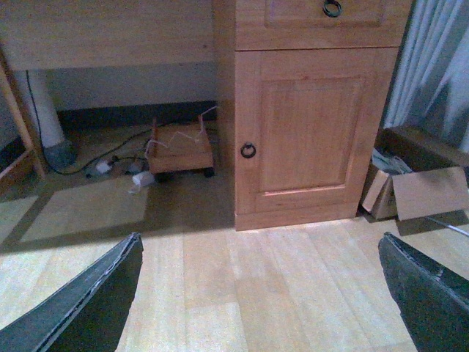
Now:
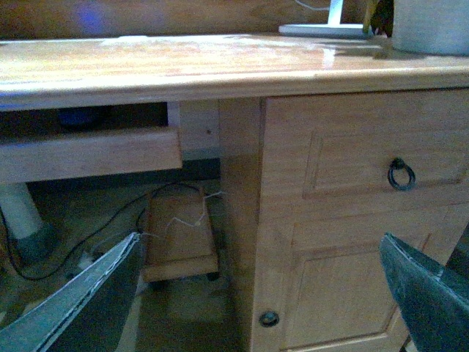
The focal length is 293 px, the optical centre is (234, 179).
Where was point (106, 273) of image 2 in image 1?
on the gripper
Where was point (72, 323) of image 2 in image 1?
on the gripper
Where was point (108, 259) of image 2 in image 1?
on the gripper
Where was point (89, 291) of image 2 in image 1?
on the gripper
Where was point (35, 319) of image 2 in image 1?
on the gripper
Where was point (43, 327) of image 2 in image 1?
on the gripper
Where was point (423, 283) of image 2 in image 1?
on the gripper
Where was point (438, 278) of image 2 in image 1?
on the gripper
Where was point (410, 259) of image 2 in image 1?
on the gripper
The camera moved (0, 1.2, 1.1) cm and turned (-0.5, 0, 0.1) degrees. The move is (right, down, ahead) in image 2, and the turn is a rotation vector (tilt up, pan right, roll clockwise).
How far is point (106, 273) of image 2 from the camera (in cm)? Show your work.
Same point in image 1: it moves with the camera, so can't triangulate
Depth by eye ≈ 7.8 cm
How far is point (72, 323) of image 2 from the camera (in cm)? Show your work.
Same point in image 1: it moves with the camera, so can't triangulate
Depth by eye ≈ 6.5 cm
